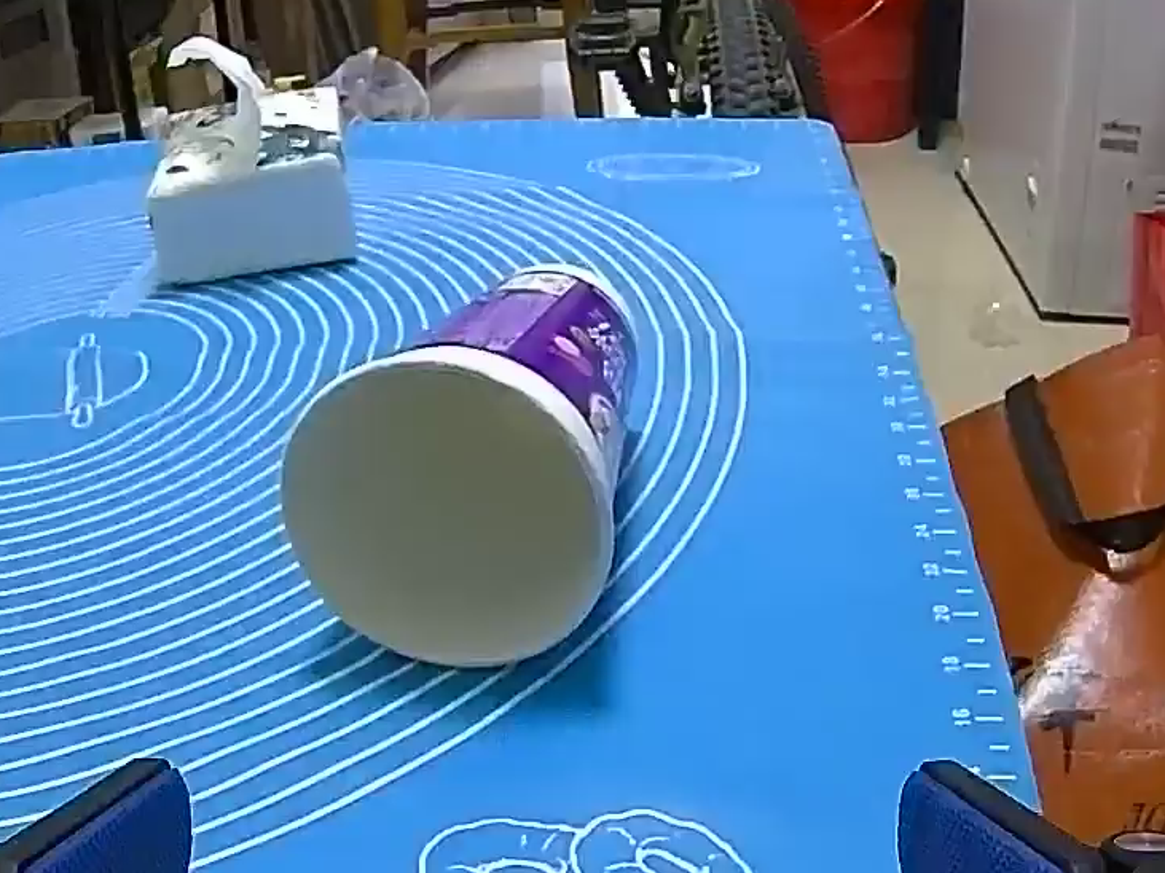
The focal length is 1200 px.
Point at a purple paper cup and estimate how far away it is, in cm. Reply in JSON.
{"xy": [455, 470], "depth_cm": 26.9}
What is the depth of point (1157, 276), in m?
0.98
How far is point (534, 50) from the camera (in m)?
2.83
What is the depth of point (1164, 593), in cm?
60.2
